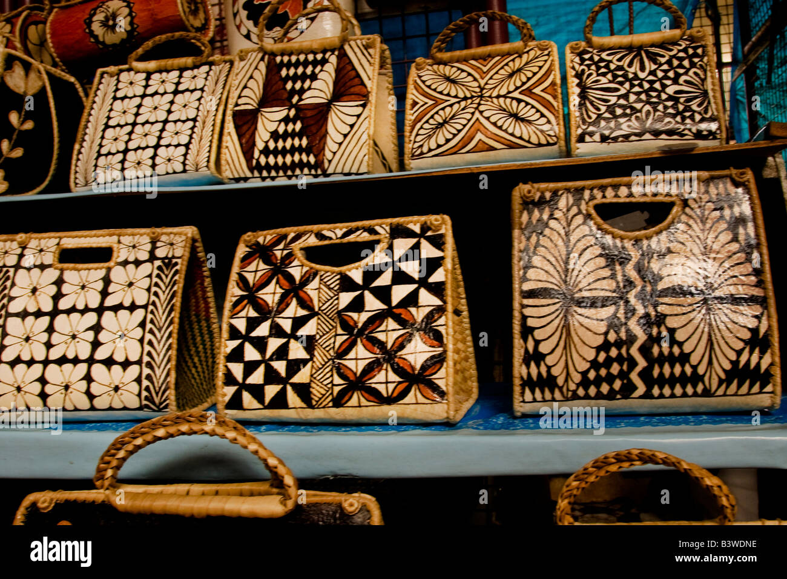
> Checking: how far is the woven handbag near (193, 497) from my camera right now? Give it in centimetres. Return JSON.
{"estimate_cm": 67.5}
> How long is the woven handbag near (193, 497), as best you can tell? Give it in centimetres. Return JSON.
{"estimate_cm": 33.8}
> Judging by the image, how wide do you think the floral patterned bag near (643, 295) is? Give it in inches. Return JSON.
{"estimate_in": 11.8}
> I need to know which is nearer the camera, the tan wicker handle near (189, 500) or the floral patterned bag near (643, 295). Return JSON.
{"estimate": "tan wicker handle"}
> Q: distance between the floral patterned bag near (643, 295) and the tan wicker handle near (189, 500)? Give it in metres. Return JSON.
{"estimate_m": 0.533}
